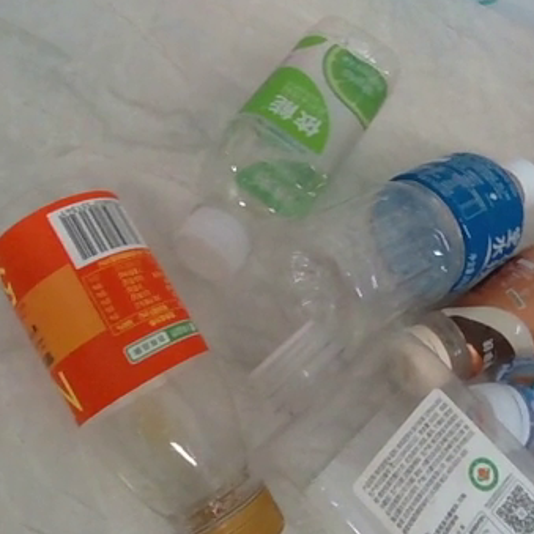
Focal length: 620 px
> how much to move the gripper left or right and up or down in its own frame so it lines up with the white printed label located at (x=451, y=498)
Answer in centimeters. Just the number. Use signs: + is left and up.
(-7.6, -11.2)
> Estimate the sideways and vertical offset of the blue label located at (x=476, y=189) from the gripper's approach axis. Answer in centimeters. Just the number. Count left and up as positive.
(-10.5, -2.2)
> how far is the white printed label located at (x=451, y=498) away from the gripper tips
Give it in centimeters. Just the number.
17.4
